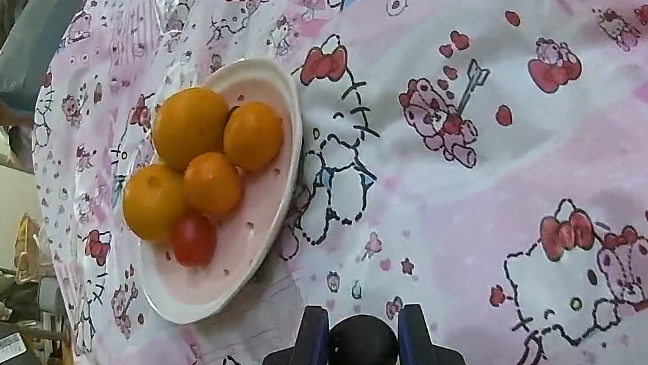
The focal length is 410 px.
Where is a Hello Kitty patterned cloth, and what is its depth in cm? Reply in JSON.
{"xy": [585, 33], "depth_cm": 15.8}
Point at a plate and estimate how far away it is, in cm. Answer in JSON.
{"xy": [186, 296], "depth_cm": 26.7}
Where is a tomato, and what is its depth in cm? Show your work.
Position in the image: (194, 236)
Edges: (194, 210), (194, 266)
Size in pixels = 266 − 210 = 56 px
Real size ≈ 4.0 cm
Depth = focal length × real size ÷ size in pixels = 410 × 4.0 ÷ 56 = 29.3 cm
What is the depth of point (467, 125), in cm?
18.9
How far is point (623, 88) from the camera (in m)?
0.144
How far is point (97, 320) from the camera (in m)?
0.333
